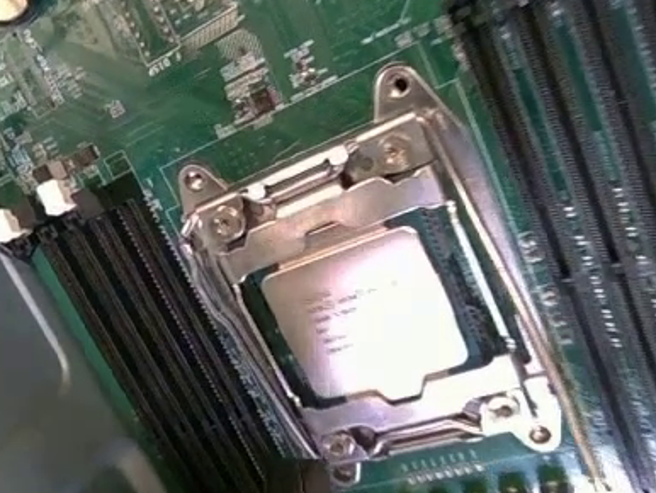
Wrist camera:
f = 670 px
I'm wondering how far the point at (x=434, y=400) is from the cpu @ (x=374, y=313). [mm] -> Around 28 millimetres
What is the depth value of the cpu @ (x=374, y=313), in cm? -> Around 16.7 centimetres
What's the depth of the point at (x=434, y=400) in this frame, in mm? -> Around 173 millimetres
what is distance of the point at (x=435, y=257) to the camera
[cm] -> Around 16.2 centimetres
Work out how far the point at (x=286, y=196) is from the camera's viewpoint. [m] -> Around 0.163 metres
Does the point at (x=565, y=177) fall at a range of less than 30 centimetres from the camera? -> Yes
